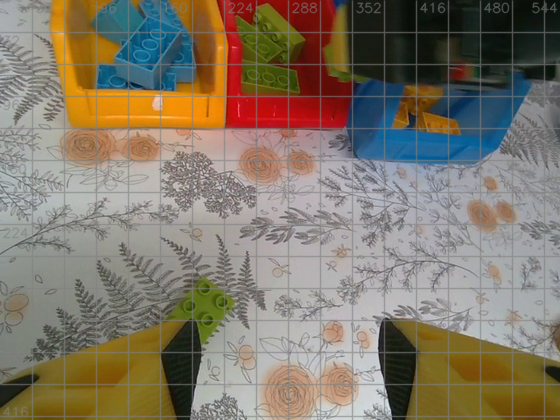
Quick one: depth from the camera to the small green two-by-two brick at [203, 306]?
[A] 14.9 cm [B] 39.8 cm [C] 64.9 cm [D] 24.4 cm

D

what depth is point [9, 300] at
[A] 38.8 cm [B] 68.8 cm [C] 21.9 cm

C

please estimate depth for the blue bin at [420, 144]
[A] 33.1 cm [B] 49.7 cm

A

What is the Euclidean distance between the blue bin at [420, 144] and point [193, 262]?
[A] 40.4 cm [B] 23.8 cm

B

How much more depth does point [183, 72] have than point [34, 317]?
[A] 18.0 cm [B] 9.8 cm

B

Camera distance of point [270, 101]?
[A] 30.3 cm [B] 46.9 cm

A

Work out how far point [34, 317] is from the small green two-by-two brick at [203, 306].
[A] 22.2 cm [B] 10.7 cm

B

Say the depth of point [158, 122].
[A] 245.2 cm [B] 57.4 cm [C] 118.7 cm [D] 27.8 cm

D

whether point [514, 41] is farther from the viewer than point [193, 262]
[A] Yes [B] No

B

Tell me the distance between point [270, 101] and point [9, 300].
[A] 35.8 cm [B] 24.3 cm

B

